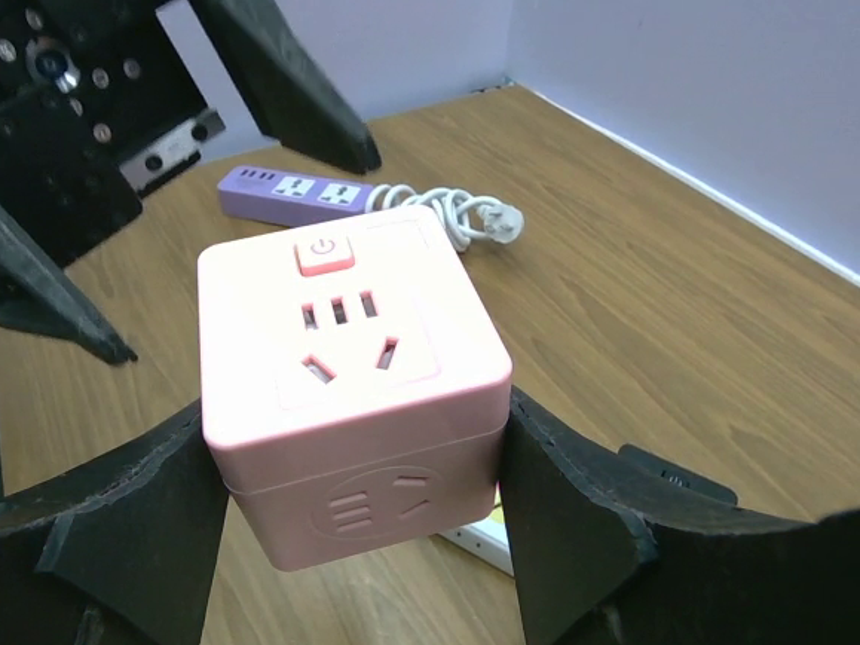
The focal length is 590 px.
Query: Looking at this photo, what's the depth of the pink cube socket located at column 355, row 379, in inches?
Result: 4.5 in
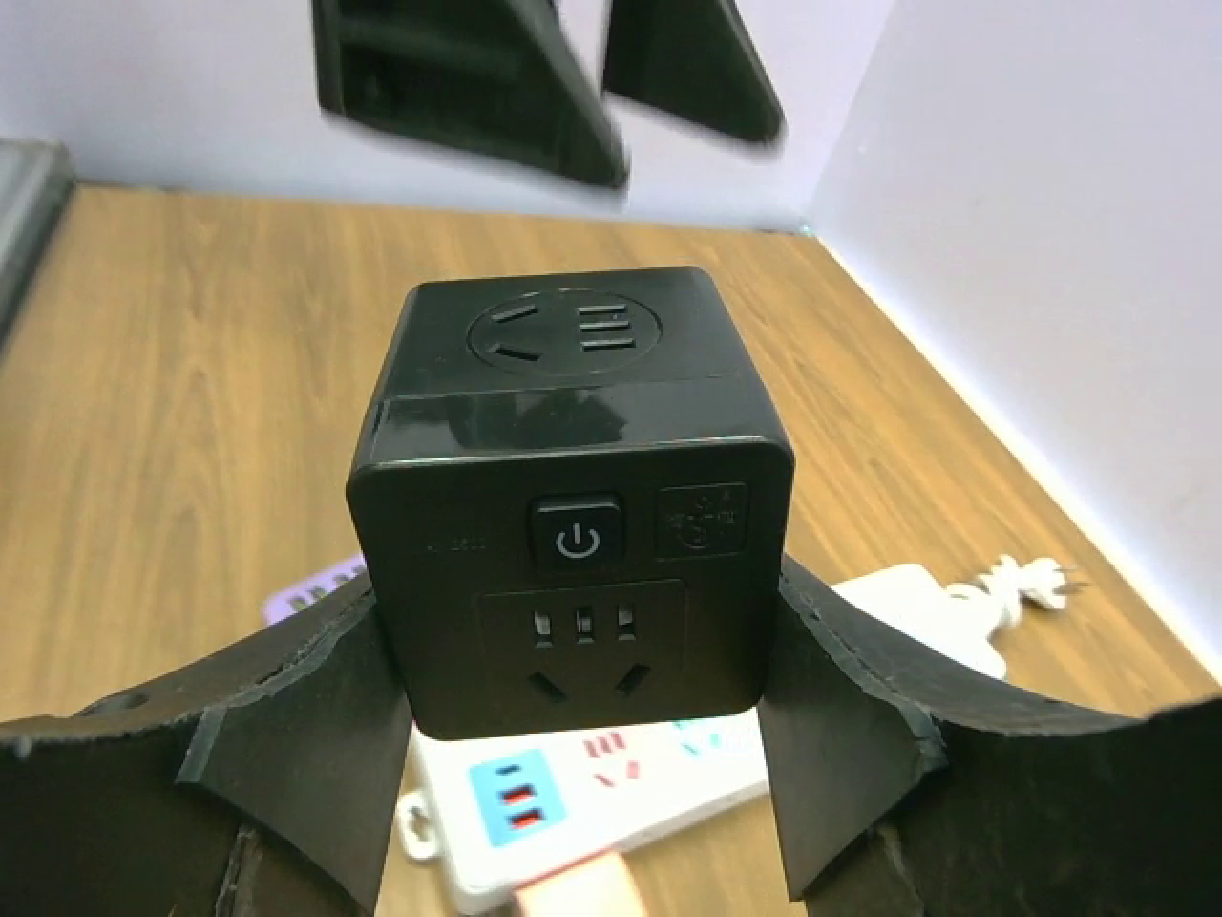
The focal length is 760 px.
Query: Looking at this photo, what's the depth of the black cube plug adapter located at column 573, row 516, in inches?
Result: 4.0 in
